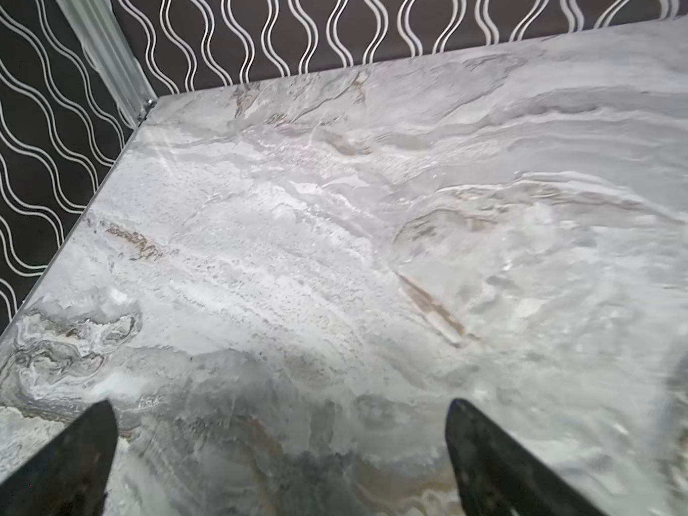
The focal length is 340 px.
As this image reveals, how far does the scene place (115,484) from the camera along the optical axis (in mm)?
161

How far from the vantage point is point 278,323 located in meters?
0.206

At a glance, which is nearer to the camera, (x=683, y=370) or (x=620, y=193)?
(x=683, y=370)

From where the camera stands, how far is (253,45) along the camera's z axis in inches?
15.68

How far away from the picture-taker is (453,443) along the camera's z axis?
4.13 inches

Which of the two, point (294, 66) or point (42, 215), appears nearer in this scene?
point (42, 215)

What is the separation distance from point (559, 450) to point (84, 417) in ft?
0.590

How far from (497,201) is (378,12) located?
271 mm

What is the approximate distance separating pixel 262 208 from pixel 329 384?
139 mm

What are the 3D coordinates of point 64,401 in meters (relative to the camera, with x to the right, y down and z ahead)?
(-0.169, 0.081, 0.184)

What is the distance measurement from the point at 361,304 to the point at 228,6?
372 mm

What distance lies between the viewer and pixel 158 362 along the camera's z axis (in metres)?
0.195

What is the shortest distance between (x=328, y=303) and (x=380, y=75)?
26.2cm

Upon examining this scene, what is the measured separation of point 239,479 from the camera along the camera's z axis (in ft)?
0.530

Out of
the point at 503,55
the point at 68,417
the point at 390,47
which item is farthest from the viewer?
the point at 390,47

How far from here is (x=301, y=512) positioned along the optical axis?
15.5cm

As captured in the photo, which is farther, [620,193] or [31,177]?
[31,177]

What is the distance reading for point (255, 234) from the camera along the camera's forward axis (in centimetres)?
24.8

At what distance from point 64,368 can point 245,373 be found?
12.4 cm

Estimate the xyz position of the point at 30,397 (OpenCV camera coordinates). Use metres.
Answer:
(-0.195, 0.082, 0.186)

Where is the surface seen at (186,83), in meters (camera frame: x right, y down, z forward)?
(-0.222, -0.230, 0.429)

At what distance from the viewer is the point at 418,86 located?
343 mm

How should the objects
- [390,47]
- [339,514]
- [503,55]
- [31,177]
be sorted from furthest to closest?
1. [390,47]
2. [503,55]
3. [31,177]
4. [339,514]
